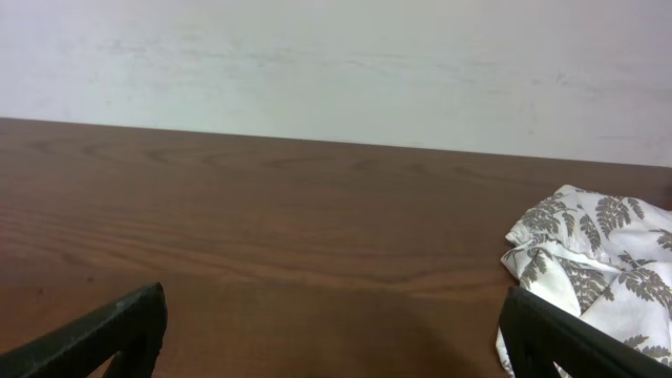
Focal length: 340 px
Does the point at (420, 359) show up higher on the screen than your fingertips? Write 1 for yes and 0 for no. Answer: 0.
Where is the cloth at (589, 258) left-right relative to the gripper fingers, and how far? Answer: Should be 10 inches right.
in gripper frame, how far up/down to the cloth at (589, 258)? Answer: Move 5 inches down.
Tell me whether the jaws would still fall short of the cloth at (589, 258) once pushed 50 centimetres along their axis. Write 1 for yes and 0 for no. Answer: 0
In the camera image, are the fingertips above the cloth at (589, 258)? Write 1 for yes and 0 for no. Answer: 0.
